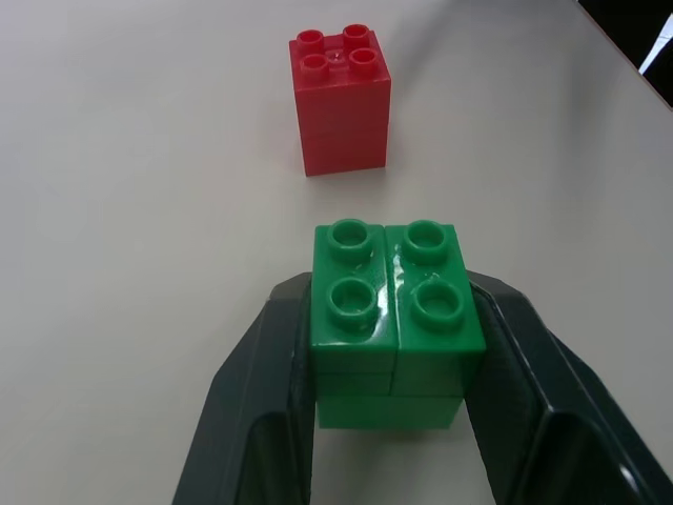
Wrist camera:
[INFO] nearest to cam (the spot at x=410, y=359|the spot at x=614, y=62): the spot at x=410, y=359
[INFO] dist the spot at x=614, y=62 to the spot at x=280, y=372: 221 mm
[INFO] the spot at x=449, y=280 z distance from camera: 79 mm
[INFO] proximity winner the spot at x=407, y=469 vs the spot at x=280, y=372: the spot at x=280, y=372
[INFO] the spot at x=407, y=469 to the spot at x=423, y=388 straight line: 23 mm
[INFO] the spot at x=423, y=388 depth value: 80 mm
